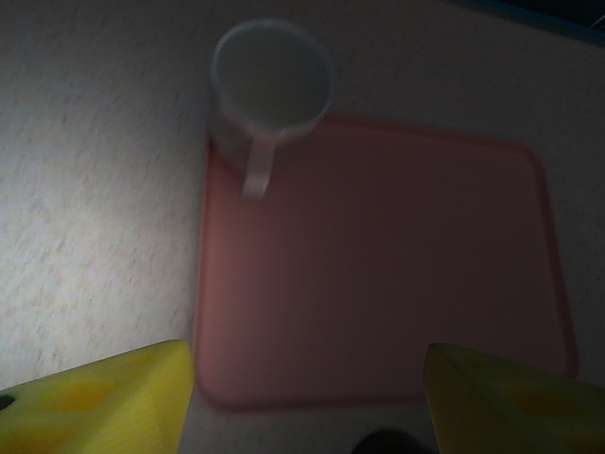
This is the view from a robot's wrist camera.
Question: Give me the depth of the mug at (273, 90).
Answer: 26.2 cm

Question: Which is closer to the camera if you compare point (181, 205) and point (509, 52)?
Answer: point (181, 205)

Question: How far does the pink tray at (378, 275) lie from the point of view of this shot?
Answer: 34.4 cm

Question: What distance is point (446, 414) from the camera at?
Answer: 8.0 cm

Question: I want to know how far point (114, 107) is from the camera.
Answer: 32.0 cm

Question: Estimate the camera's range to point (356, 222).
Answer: 35.1 cm

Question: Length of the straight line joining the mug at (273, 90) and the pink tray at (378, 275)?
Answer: 18.8 cm

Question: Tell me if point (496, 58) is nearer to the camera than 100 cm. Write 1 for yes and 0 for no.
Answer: 1

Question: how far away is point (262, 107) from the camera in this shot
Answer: 26.6 cm

